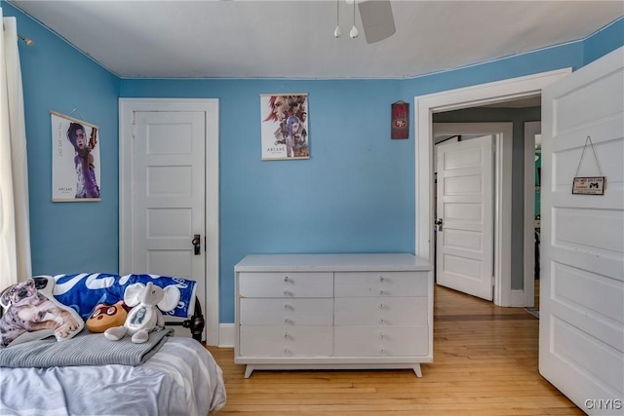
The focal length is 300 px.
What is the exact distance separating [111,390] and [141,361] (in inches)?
7.3

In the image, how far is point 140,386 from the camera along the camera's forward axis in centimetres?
107

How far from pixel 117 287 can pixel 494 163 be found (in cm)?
386

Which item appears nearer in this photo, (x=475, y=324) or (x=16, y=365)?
(x=16, y=365)

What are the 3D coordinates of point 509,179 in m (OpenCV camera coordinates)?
(2.28, -0.33, 3.42)

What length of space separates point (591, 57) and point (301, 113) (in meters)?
2.00

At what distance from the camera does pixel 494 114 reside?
3422 millimetres

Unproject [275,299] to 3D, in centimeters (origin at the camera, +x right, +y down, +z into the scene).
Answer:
(-26, 65, 209)

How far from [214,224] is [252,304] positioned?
32.1 inches

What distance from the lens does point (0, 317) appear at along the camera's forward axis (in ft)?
4.75

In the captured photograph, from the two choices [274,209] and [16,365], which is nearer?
[16,365]

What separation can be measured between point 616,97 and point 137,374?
2529 millimetres

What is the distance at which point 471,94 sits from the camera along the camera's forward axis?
2.28 meters

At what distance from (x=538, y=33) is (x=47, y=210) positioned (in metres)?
3.28

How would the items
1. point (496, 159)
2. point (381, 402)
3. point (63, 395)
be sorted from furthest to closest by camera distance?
point (496, 159) > point (381, 402) > point (63, 395)

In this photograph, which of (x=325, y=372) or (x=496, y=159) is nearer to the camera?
(x=325, y=372)

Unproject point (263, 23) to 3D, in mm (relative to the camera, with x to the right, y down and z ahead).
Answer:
(-290, -1106, 1775)

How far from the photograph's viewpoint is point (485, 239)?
355 centimetres

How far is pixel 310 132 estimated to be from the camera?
2547mm

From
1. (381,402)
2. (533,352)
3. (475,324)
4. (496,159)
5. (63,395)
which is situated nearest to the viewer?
(63,395)

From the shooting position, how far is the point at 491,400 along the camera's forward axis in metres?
1.85

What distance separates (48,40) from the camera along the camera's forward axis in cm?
181

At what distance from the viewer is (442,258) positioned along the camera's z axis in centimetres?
415
